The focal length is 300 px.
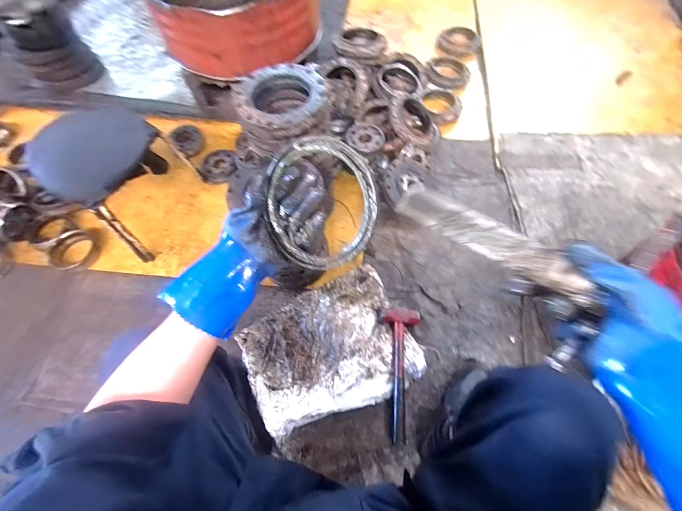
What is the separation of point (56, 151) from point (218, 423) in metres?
0.795

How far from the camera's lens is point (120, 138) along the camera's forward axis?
2.517ft

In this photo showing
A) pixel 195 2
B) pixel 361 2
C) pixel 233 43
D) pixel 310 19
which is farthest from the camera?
pixel 361 2

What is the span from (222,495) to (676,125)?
6.179ft

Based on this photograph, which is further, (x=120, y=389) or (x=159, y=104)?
(x=159, y=104)

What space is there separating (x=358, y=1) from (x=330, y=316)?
1.693 m

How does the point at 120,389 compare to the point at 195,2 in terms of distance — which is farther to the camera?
the point at 195,2

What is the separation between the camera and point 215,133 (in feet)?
3.771

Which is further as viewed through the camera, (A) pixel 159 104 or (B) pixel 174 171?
(A) pixel 159 104

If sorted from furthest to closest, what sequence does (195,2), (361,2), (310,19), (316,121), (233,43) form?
(361,2) → (195,2) → (310,19) → (233,43) → (316,121)

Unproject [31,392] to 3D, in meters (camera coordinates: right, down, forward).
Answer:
(-0.815, 0.360, 0.796)

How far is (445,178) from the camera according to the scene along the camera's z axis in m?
1.077

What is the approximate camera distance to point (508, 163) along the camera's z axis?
1083 millimetres

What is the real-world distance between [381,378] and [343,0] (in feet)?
6.036

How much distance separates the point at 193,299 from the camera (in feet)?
1.174

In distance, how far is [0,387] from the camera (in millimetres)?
808

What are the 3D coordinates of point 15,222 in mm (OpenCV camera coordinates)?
(-1003, -101, 932)

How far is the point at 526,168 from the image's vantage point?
107.1cm

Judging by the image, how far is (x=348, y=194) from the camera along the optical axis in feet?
3.322

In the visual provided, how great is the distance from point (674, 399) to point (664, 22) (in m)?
2.206

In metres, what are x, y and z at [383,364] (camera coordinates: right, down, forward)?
(0.108, 0.280, 0.778)

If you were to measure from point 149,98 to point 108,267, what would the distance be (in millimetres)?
719

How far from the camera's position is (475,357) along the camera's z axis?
79.1 centimetres
